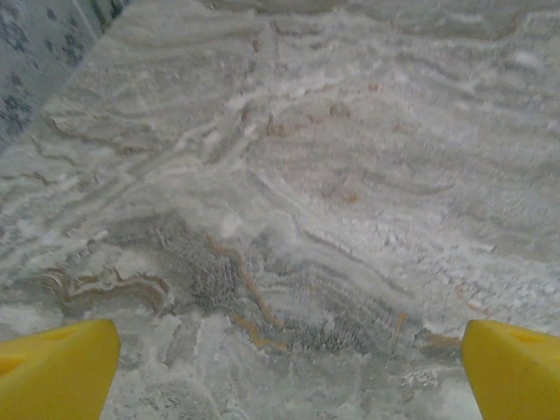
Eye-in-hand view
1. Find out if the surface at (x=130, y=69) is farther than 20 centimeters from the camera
yes
